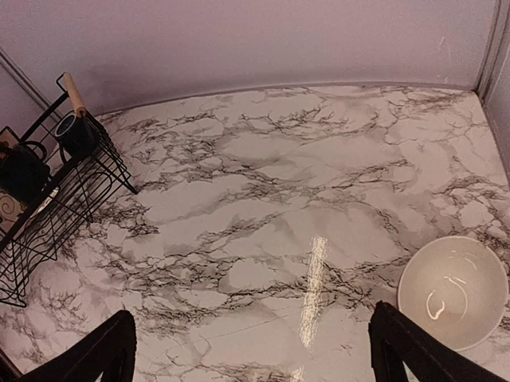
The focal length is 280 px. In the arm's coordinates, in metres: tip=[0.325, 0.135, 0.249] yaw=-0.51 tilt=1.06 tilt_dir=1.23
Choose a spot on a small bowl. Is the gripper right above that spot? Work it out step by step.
Small bowl: at (452, 294)
Spot straight below the gripper: (307, 339)
Error right in the image ≈ 0.171 m
Error up in the image ≈ 0.020 m
Image right, in the arm's axes = (cos(yaw), sin(yaw)) = (cos(-0.51), sin(-0.51)) = (0.873, -0.488)
Image up, in the arm's axes = (-sin(yaw), cos(yaw)) = (0.488, 0.873)
Move = error right × image right + error up × image up = 0.171 × (0.873, -0.488) + 0.020 × (0.488, 0.873) = (0.159, -0.066) m
Target = tip + move = (0.325, 0.135) + (0.159, -0.066) = (0.484, 0.069) m
Length of the move = √(0.159² + (-0.066)²) = 0.172 m
Lined up (within 0.02 m)? 0.172 ≥ 0.02, so no
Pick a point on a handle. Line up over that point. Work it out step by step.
Handle: at (80, 111)
Spot straight below the gripper: (307, 339)
Error right in the image ≈ -0.271 m
Error up in the image ≈ 0.280 m
Image right, in the arm's axes = (cos(yaw), sin(yaw)) = (cos(-0.51), sin(-0.51)) = (0.873, -0.488)
Image up, in the arm's axes = (-sin(yaw), cos(yaw)) = (0.488, 0.873)
Move = error right × image right + error up × image up = -0.271 × (0.873, -0.488) + 0.280 × (0.488, 0.873) = (-0.100, 0.377) m
Target = tip + move = (0.325, 0.135) + (-0.100, 0.377) = (0.225, 0.512) m
Length of the move = √((-0.100)² + 0.377²) = 0.390 m
Lined up already (within 0.02 m)? 0.390 ≥ 0.02, so no
